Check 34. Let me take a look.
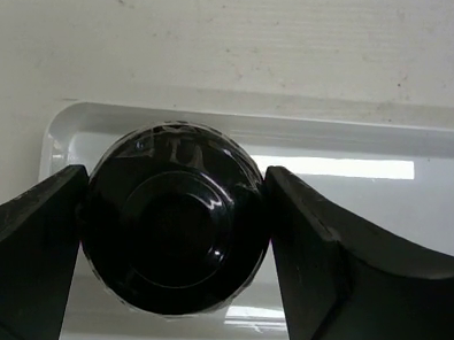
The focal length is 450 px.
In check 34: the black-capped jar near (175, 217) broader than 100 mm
No
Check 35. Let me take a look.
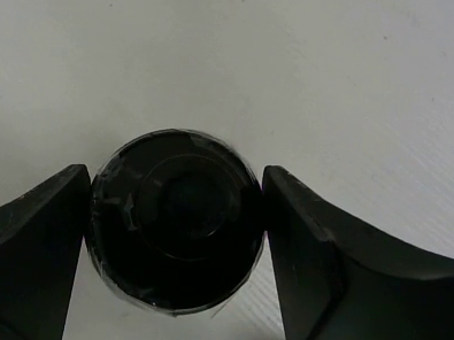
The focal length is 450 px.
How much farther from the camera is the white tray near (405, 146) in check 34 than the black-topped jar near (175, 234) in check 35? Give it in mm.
122 mm
